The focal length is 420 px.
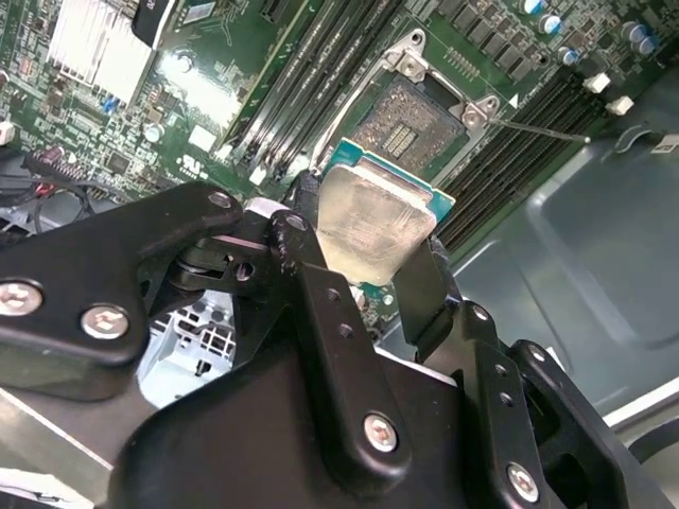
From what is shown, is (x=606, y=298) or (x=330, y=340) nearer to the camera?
(x=330, y=340)

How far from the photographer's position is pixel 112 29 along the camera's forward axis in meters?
0.208

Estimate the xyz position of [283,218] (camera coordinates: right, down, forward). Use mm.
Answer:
(-14, -9, 114)

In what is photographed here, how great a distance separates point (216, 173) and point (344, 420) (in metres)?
0.227

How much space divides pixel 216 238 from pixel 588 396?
0.163 metres

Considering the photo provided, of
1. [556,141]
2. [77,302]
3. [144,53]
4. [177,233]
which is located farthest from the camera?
[556,141]

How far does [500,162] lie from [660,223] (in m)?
0.089

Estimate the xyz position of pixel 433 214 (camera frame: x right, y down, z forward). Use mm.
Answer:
(33, -13, 143)

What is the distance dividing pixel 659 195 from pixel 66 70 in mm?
307

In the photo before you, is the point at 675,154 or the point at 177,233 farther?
the point at 675,154

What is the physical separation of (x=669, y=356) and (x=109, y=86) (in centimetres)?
28.6

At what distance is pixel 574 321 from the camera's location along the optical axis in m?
0.198

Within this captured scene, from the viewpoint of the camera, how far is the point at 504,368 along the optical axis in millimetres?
95

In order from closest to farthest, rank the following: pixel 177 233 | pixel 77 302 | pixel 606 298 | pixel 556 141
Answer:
pixel 77 302 → pixel 177 233 → pixel 606 298 → pixel 556 141

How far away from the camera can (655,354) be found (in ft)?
0.519

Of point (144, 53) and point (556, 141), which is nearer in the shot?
point (144, 53)

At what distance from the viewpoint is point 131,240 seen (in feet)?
0.254

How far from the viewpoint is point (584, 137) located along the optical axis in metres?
0.242

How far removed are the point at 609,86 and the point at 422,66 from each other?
0.314 ft

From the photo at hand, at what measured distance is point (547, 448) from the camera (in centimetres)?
9.6

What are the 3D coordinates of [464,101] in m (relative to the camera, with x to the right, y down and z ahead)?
(0.070, -0.083, 0.230)

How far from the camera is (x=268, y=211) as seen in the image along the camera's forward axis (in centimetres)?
12.3

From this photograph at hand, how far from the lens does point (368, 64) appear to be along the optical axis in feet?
0.733
